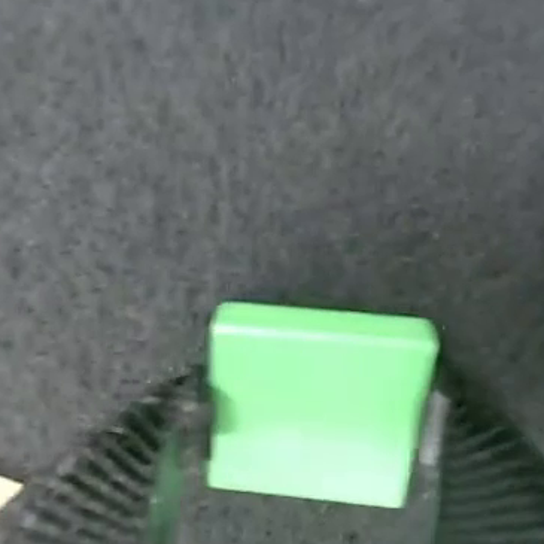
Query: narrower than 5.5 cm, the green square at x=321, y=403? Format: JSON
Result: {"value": true}
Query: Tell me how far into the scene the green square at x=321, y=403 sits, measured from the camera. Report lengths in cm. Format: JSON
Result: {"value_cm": 11.3}
